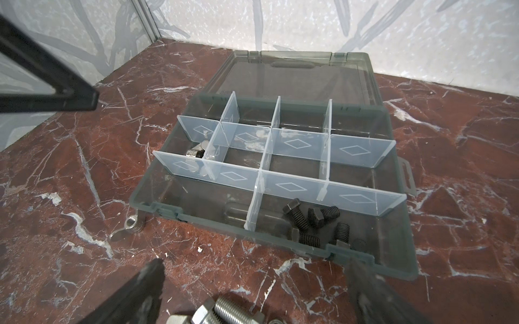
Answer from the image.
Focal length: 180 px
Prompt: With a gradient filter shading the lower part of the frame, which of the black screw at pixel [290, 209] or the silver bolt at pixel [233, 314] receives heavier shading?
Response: the silver bolt

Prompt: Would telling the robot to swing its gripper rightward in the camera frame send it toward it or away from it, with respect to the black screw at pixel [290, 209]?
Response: toward it

